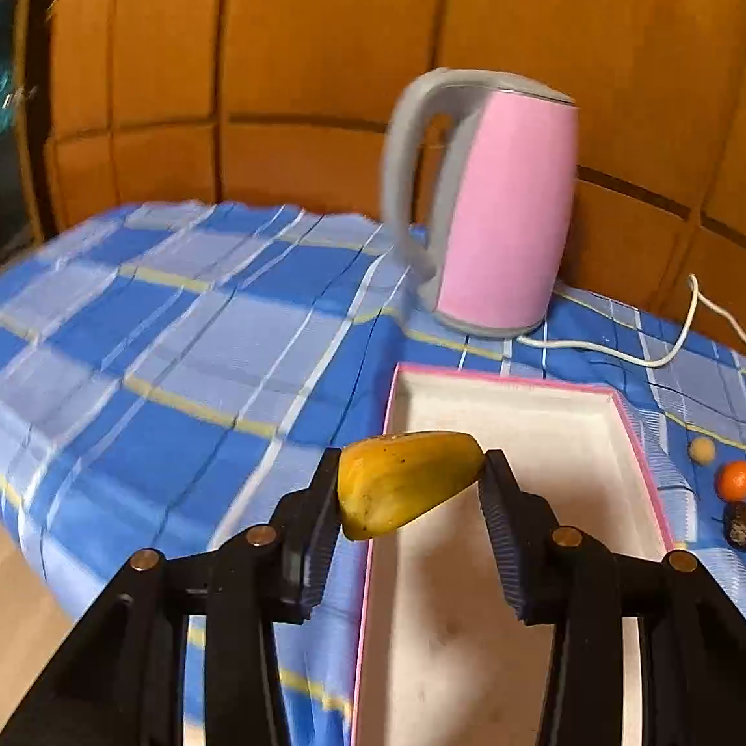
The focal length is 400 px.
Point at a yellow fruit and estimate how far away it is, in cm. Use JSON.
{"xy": [391, 480], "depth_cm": 9.6}
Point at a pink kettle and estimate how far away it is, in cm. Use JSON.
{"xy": [485, 268], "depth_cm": 34.6}
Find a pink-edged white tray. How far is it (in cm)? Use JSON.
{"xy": [449, 670], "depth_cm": 15.8}
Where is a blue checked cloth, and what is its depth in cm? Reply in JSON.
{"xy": [160, 374], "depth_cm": 30.2}
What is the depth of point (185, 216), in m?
0.573
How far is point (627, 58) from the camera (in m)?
0.332
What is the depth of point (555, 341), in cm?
38.3
